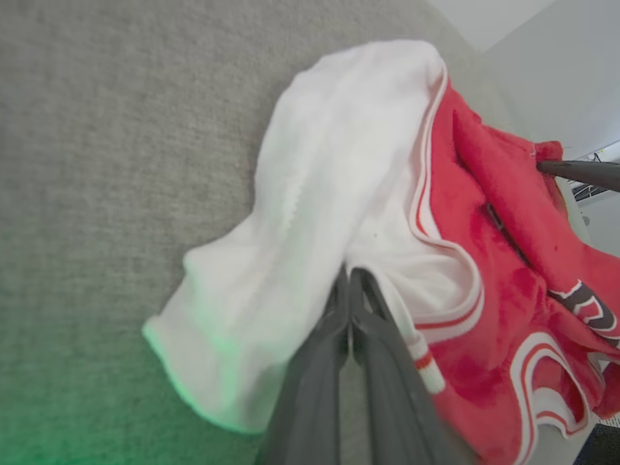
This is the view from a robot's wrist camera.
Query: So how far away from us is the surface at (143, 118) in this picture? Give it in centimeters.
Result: 8.6 cm, roughly.
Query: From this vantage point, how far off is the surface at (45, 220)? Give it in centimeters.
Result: Around 7.0 cm.
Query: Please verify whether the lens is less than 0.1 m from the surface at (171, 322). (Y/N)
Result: Y
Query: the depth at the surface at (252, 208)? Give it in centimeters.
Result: It's roughly 9.6 cm from the lens.
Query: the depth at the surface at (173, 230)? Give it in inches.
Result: I'd estimate 3.3 in.
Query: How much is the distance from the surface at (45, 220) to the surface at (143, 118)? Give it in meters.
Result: I get 0.033 m.
